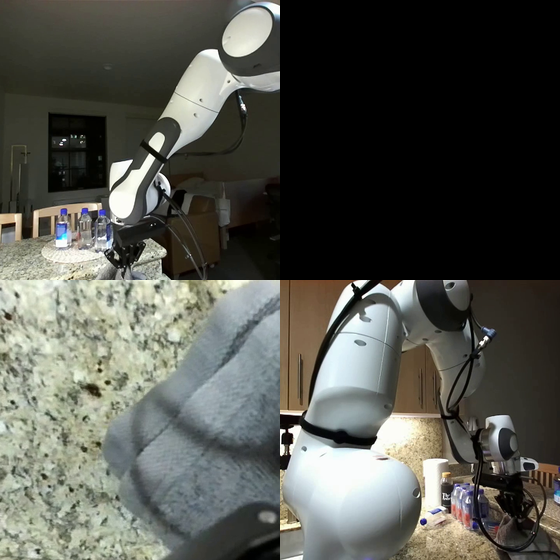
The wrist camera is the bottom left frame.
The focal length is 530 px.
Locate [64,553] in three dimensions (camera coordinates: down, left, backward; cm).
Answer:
(10.9, 5.9, -45.0)

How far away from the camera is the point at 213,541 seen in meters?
0.111

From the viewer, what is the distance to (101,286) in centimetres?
33.6

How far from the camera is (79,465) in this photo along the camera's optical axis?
1.327ft

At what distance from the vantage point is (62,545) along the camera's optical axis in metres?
0.446

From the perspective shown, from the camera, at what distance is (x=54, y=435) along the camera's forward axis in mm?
397

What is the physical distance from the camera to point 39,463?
1.351 ft

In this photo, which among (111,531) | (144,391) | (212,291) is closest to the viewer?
(212,291)

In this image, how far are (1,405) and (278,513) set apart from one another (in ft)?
0.996

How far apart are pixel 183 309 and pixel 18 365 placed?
119mm

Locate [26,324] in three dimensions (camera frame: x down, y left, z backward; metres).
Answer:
(-0.060, 0.069, -0.361)

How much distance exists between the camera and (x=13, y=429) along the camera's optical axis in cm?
40.3

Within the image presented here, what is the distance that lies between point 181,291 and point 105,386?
86 millimetres

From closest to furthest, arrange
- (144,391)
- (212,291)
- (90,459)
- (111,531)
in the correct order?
(212,291) < (144,391) < (90,459) < (111,531)

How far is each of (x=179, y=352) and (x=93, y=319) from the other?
0.056 m

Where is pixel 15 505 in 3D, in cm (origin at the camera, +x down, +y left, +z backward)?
(6.6, 9.2, -43.7)

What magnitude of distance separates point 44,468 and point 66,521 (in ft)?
0.162

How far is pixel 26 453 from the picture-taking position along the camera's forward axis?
1.346 ft

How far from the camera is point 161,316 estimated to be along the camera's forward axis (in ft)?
1.099

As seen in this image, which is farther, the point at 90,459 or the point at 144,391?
the point at 90,459

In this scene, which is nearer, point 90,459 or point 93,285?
point 93,285

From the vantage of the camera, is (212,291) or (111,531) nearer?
(212,291)

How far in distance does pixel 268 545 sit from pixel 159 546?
0.319 m
